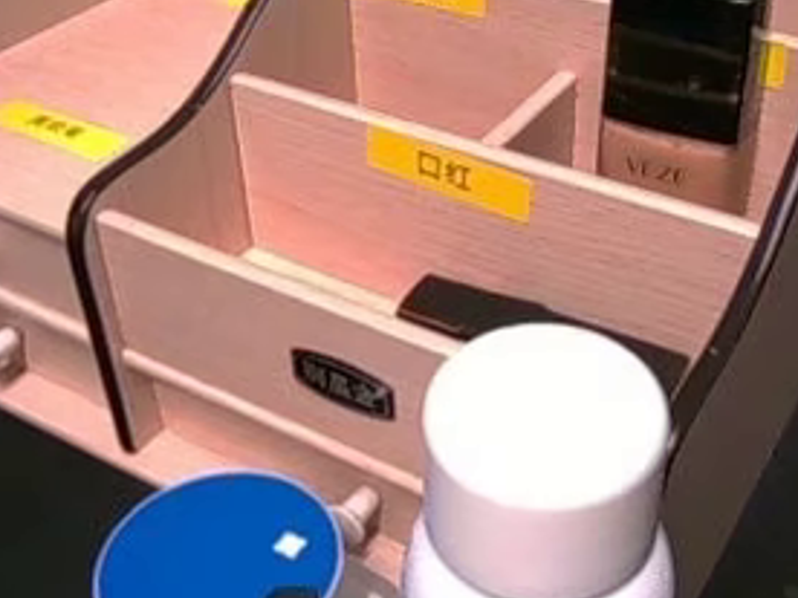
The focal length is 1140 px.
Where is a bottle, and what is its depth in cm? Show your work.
Pixel: (542, 561)
Endpoints: (406, 597), (672, 592)
Size in the image = sqrt((672 - 406)^2 + (597 - 592)^2) = 266 px
True size: about 3.9 cm
Distance = focal length * true size / size in the image = 1140 * 3.9 / 266 = 16.7 cm
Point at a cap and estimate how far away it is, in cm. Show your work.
Pixel: (547, 426)
Endpoints: (429, 465), (663, 465)
Size in the image = 663 - 429 = 234 px
True size: about 3.1 cm
Distance = focal length * true size / size in the image = 1140 * 3.1 / 234 = 15.1 cm
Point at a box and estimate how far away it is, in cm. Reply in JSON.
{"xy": [247, 79], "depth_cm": 32.6}
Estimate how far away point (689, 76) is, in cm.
28.7
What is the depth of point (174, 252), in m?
0.284
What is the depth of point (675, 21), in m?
0.280
